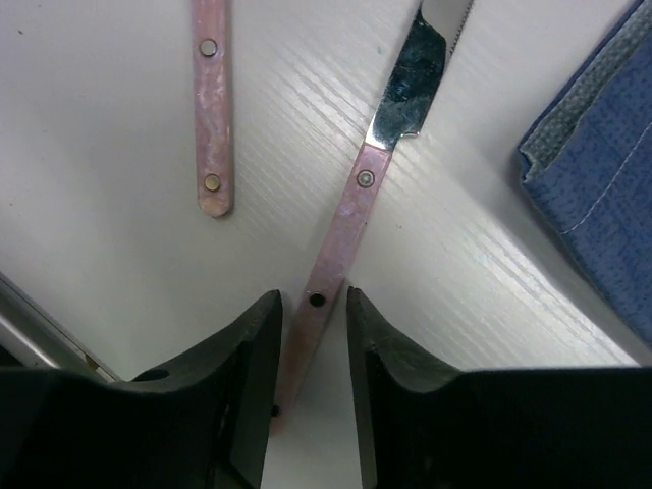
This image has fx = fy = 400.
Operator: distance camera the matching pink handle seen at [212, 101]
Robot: around 5.7 inches
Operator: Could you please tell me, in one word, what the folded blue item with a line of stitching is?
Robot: Cloth
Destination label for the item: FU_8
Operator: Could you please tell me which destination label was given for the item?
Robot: The label is FU_8.
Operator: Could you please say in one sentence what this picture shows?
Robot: A gripper's two dark fingers are positioned around the pink handle of a knife on a pale surface, with another pink handle and a folded blue cloth nearby.
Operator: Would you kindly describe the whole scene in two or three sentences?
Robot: A knife with a shiny metal blade and a pink handle lies on a pale surface, between the dark fingers of a gripper. Another pink handle with metal rivets is at the upper left, and a folded blue fabric item is on the right. A strip of shiny metal is visible at the lower left edge.
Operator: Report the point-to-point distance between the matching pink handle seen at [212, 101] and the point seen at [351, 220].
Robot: around 2.6 inches
